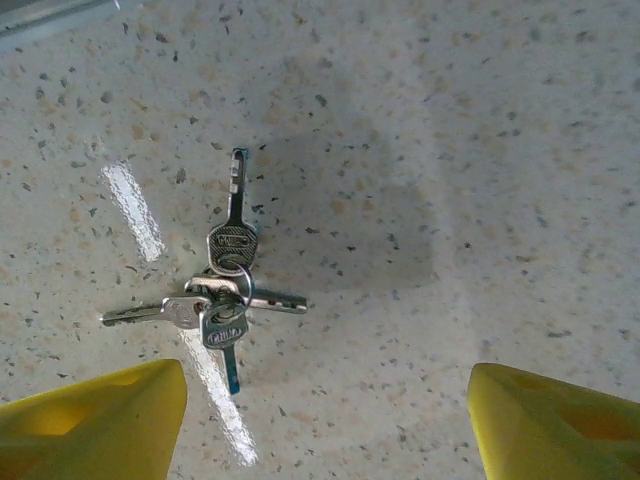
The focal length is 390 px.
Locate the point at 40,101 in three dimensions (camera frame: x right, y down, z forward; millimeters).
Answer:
(-74, -37, 102)

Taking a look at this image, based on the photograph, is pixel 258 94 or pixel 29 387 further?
pixel 29 387

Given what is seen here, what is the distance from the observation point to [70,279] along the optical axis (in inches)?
4.63

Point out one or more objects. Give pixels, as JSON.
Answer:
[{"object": "ring", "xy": [228, 290]}]

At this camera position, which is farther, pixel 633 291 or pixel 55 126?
pixel 633 291

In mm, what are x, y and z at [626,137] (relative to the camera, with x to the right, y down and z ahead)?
(90, -30, 113)

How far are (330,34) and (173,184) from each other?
5.9cm

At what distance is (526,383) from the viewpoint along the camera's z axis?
0.08 meters

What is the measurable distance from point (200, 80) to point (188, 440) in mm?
121

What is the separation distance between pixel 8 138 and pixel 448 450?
0.579 feet

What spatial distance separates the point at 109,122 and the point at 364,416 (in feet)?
0.41

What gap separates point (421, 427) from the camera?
0.14m

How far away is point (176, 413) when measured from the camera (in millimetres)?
90

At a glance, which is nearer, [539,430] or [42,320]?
[539,430]

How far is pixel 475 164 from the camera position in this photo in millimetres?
113

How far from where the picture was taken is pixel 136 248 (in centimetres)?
11.6

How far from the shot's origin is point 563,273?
0.413ft

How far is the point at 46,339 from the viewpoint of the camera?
0.12 metres
